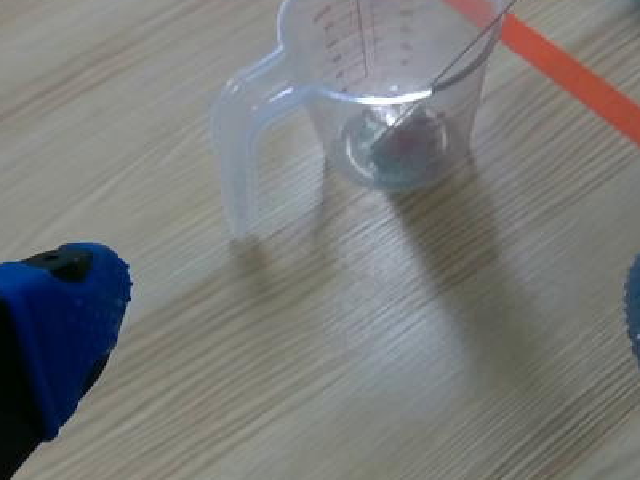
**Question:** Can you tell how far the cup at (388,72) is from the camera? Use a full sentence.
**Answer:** Looking through the camera, the cup at (388,72) is about 33.3 cm away.

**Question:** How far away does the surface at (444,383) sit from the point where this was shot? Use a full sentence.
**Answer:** Seen from the camera, the surface at (444,383) lies at a depth of 26.8 cm.

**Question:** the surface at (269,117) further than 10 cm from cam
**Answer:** yes

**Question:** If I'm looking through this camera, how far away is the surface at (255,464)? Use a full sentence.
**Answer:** The depth of the surface at (255,464) is 26.3 cm.

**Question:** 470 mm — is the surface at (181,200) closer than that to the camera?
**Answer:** yes

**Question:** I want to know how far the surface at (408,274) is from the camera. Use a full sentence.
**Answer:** The estimated depth of the surface at (408,274) from the camera is 29.6 cm.

